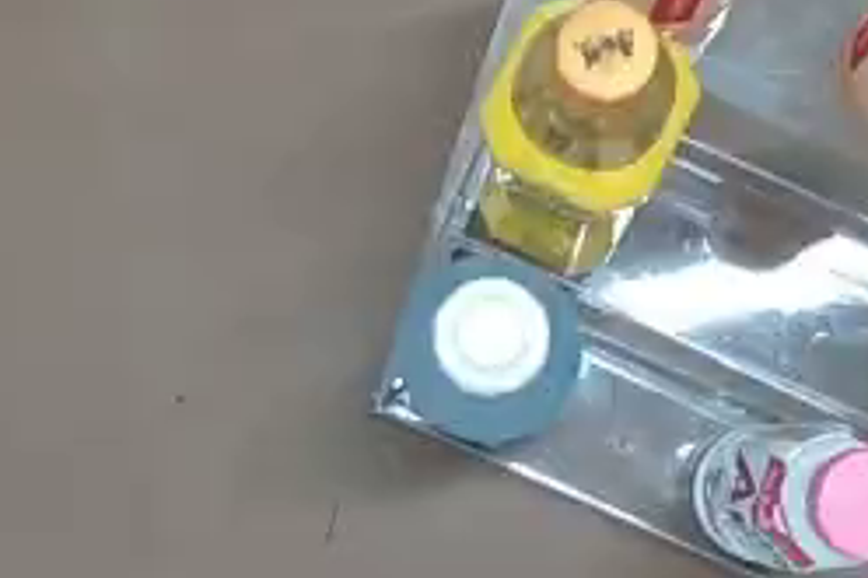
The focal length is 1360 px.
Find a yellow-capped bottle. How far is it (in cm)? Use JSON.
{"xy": [593, 96], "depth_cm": 37.5}
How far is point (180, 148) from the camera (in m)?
0.683
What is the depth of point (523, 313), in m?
0.463
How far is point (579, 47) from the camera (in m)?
0.373
